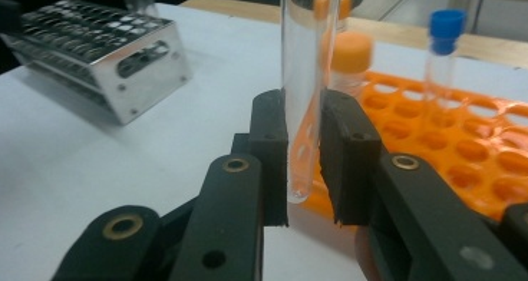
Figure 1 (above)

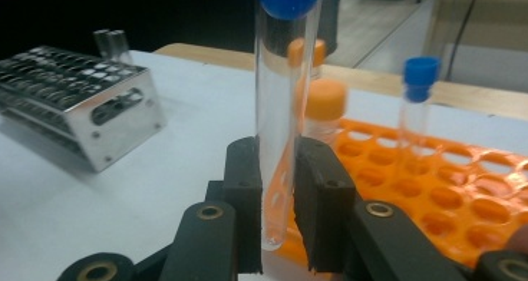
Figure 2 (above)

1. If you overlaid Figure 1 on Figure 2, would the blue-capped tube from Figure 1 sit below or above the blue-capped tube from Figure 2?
Above
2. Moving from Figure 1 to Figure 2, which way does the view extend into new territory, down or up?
Up
